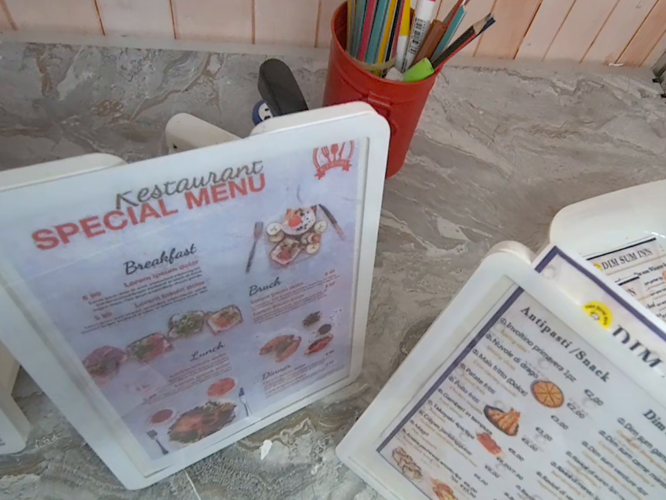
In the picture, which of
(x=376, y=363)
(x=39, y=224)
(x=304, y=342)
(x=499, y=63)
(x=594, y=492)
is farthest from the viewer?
(x=499, y=63)

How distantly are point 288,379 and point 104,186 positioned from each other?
0.571 ft

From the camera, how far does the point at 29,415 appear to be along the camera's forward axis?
331 millimetres

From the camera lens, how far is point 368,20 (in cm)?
37.3

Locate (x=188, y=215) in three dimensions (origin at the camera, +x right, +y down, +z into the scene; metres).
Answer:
(-0.054, -0.011, 0.198)

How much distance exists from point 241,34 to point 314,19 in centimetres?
7.8

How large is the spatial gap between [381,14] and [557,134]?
29.0 cm

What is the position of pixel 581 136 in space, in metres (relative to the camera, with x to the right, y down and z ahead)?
(0.309, -0.133, 0.541)

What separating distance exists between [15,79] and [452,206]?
0.389 meters

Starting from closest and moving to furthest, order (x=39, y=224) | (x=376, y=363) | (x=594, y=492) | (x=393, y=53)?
(x=39, y=224) < (x=594, y=492) < (x=376, y=363) < (x=393, y=53)

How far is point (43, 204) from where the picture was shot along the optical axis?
6.77 inches

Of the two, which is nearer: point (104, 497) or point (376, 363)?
point (104, 497)

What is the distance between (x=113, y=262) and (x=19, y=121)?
0.305 meters

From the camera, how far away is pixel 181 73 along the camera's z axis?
0.487 metres

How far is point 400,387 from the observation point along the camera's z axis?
0.254m

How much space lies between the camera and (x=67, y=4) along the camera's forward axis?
48.1cm

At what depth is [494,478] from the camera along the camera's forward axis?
24.6cm

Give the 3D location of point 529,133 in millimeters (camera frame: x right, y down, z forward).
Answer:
(234, -129, 527)

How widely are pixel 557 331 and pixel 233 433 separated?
231 mm

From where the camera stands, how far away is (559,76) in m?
0.587

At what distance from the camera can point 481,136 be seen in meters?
0.513

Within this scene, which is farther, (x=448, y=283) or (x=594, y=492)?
(x=448, y=283)

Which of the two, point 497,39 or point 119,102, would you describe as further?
point 497,39
